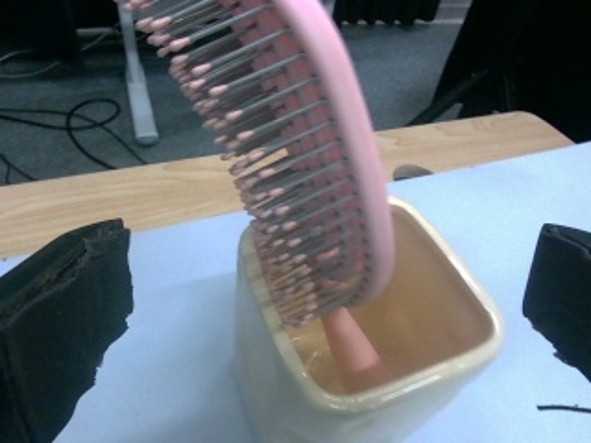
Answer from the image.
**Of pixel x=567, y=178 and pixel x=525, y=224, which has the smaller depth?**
It's pixel x=525, y=224.

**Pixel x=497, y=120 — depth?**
50.6 cm, roughly.

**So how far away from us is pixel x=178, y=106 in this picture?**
It's roughly 146.7 cm from the lens.

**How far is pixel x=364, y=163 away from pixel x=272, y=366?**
I get 8.4 cm.

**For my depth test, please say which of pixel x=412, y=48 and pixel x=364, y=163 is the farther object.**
I think pixel x=412, y=48.

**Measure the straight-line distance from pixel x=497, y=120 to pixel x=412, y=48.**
I'd say 175.9 cm.

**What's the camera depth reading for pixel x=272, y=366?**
Maybe 13.7 cm.

